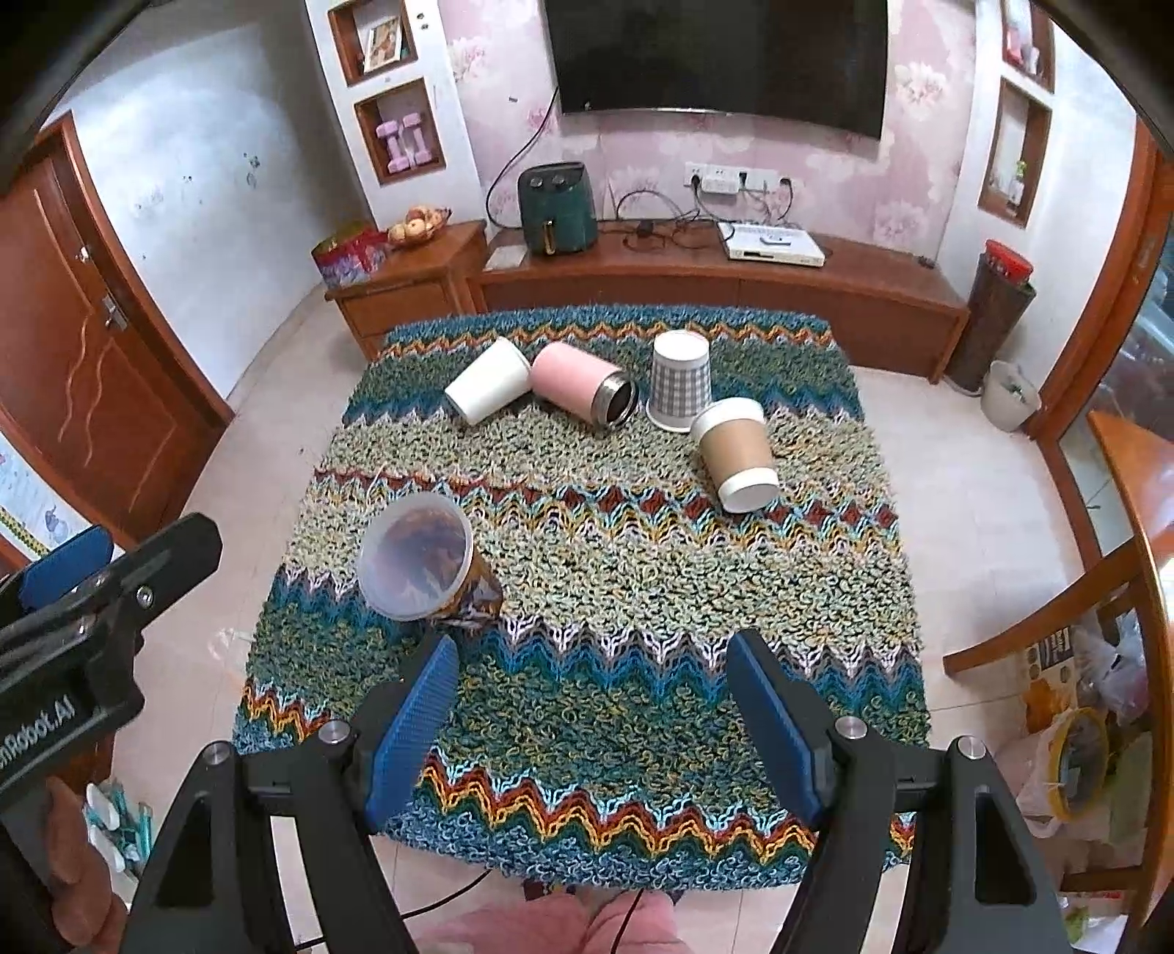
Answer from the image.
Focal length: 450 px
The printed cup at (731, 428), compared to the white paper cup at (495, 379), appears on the right side in the image.
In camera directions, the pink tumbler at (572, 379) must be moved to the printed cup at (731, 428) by 14cm right, 6cm down and 7cm back.
